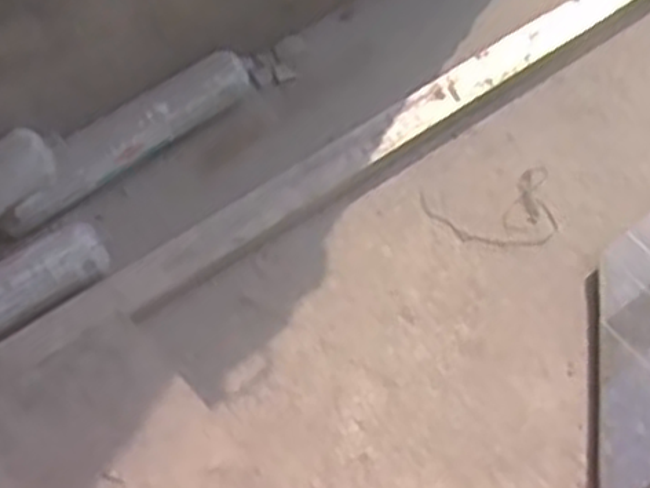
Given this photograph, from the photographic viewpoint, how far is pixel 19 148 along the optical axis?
818 mm

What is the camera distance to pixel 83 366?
2.266 feet

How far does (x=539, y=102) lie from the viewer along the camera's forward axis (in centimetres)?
98.1

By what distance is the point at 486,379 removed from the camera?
0.819m

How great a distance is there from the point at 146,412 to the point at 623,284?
427mm

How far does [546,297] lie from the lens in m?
0.861

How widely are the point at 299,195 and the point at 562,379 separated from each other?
280mm

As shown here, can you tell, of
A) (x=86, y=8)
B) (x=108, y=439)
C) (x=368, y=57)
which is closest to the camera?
(x=108, y=439)

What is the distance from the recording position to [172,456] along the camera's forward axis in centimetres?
66.5

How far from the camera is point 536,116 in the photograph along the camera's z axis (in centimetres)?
97.6

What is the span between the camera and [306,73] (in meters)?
1.000

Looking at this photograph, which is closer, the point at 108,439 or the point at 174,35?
the point at 108,439

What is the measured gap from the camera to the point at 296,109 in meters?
0.985

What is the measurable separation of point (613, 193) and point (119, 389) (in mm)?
500

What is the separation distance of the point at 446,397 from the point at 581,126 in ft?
1.096

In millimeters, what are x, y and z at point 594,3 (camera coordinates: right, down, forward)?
(274, -244, 1018)

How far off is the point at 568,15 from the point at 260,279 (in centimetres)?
42.6

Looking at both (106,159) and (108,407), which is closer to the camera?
(108,407)

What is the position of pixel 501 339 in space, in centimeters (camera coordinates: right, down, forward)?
(15.1, 8.2, 84.0)

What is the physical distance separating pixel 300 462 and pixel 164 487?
0.154 meters

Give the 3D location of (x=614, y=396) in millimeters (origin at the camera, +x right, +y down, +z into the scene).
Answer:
(234, 123, 793)

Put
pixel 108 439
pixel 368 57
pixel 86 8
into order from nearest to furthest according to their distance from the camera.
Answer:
pixel 108 439, pixel 86 8, pixel 368 57

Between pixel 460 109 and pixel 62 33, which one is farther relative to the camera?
pixel 460 109
